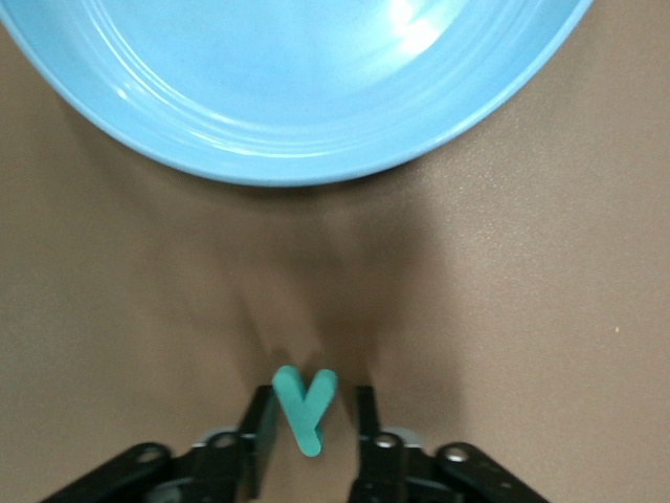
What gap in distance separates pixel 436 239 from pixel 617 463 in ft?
0.35

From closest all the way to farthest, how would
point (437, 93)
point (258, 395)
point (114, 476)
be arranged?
point (114, 476)
point (437, 93)
point (258, 395)

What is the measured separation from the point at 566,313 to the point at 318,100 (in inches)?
4.53

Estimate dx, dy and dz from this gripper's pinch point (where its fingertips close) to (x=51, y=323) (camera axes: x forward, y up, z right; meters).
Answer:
(0.001, 0.035, -0.107)

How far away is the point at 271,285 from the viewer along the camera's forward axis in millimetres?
153

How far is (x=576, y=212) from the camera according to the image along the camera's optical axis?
13.9 centimetres

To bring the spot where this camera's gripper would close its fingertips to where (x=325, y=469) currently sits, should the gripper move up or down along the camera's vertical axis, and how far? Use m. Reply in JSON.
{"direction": "down", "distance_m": 0.023}

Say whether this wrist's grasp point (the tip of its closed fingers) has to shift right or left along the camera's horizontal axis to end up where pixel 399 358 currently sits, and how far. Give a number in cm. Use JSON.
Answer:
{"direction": "right", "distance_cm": 3.3}

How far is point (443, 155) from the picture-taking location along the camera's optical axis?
0.14 m

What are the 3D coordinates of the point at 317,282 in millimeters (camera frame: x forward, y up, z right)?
(151, -10, -8)

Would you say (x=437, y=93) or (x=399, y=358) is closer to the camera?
(x=437, y=93)

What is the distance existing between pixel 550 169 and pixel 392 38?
69mm

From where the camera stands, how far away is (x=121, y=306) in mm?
161

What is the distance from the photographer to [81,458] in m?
0.17

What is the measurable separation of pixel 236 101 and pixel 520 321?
0.419 ft

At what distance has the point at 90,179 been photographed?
0.15 metres

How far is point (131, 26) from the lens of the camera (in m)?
0.14

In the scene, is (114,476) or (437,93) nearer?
(114,476)

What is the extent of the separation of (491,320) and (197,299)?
0.364ft

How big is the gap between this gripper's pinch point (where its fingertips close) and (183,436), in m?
0.06

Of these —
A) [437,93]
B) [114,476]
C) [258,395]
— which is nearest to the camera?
[114,476]

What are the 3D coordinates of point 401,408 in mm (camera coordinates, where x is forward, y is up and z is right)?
(155, -58, 24)

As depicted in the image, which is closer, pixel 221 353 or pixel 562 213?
pixel 562 213

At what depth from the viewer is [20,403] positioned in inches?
6.78

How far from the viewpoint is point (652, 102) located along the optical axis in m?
0.13

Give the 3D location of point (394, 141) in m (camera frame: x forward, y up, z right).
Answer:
(0.121, 0.034, 0.017)
